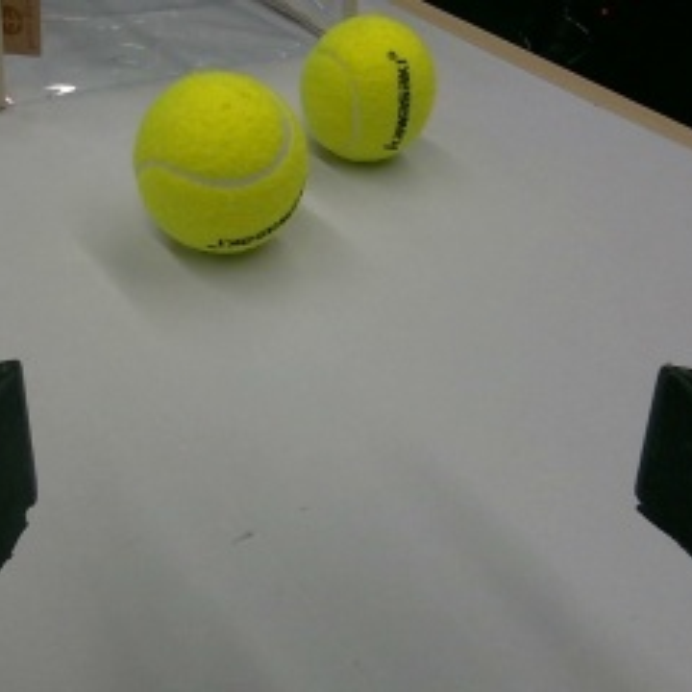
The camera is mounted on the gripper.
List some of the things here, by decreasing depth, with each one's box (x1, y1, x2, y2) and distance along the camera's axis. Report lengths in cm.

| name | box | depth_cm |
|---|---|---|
| yellow tennis ball | [300, 14, 435, 161] | 27.8 |
| yellow tennis ball | [133, 72, 309, 254] | 21.0 |

